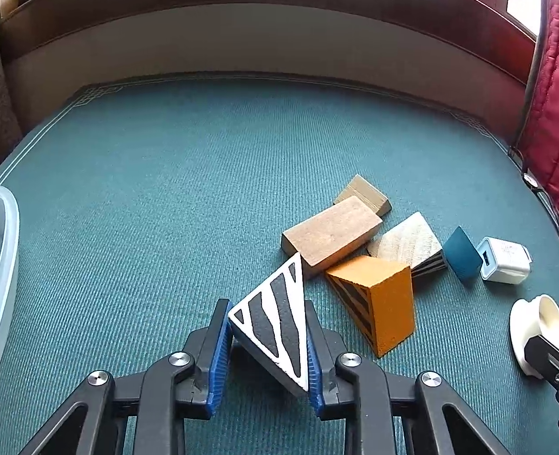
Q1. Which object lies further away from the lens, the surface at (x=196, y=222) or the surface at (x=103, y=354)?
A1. the surface at (x=196, y=222)

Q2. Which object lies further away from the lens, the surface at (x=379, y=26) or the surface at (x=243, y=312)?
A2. the surface at (x=379, y=26)

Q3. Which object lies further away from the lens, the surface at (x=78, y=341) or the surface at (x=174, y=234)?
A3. the surface at (x=174, y=234)

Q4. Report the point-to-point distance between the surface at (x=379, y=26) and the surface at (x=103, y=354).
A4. 499 mm

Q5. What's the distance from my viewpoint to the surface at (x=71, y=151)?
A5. 221 mm

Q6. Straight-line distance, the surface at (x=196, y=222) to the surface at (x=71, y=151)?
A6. 191 mm

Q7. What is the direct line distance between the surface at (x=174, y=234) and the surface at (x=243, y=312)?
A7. 89 mm

